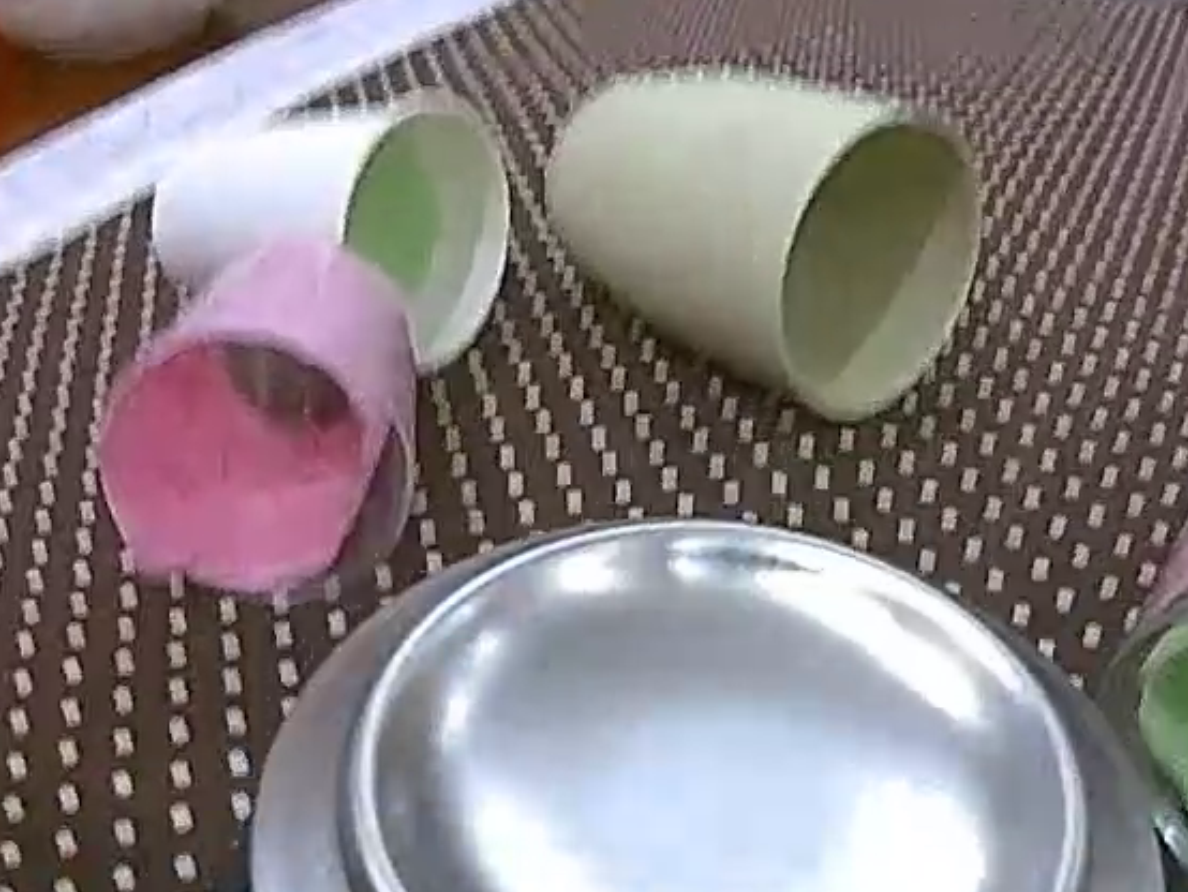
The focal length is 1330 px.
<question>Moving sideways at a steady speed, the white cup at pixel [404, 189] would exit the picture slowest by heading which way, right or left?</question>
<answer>Right.</answer>
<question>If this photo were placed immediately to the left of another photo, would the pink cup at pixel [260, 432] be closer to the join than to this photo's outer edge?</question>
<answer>No.</answer>
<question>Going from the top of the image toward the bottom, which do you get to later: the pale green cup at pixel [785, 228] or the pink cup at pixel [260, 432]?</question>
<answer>The pink cup.</answer>
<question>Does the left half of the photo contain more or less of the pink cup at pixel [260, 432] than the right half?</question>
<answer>More.</answer>
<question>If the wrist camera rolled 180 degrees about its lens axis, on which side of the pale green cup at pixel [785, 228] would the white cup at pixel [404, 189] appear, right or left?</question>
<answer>Right.</answer>
